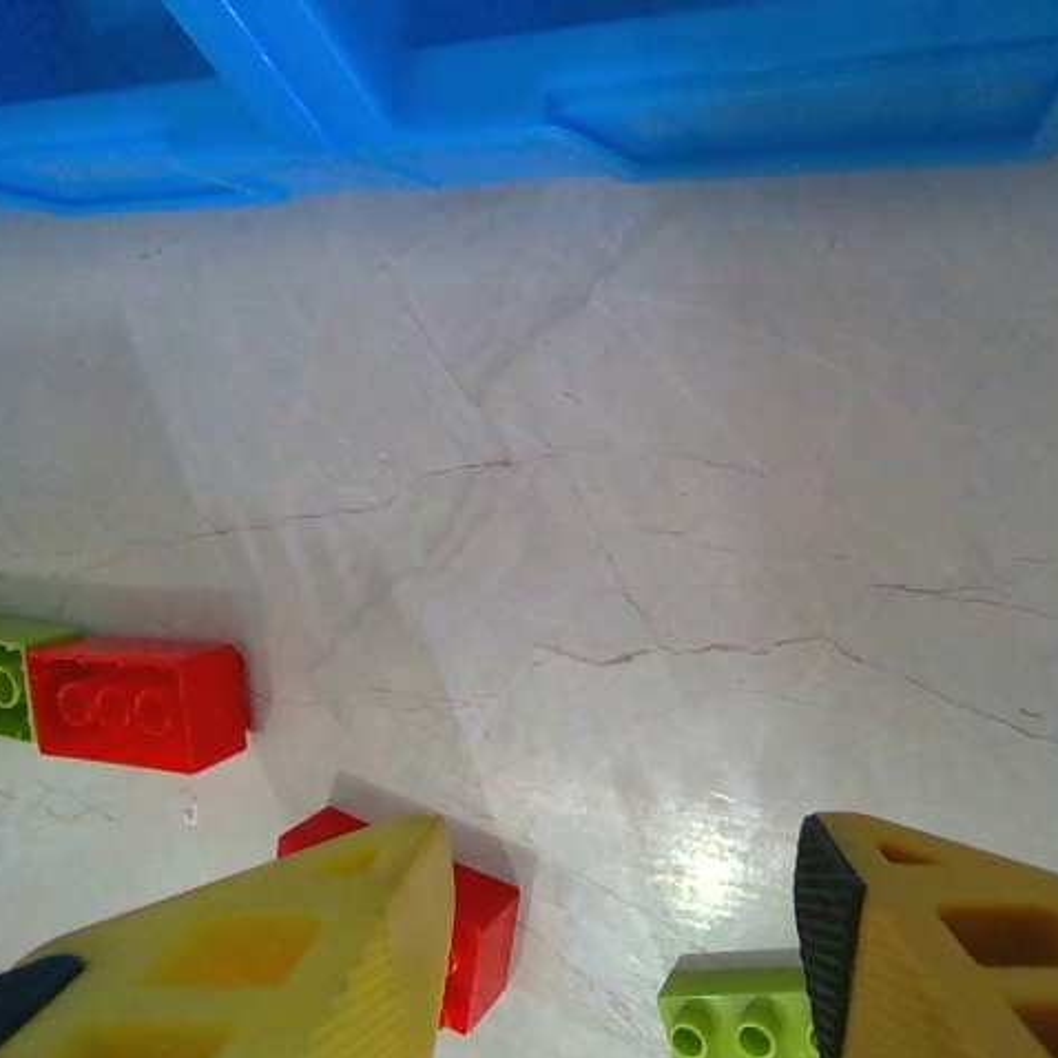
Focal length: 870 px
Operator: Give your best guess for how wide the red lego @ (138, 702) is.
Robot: 3.4 cm.
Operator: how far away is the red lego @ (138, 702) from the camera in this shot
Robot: 23.8 cm.
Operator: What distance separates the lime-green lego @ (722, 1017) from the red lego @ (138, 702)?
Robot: 17.3 cm.
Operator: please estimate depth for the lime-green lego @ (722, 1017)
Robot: 19.5 cm.
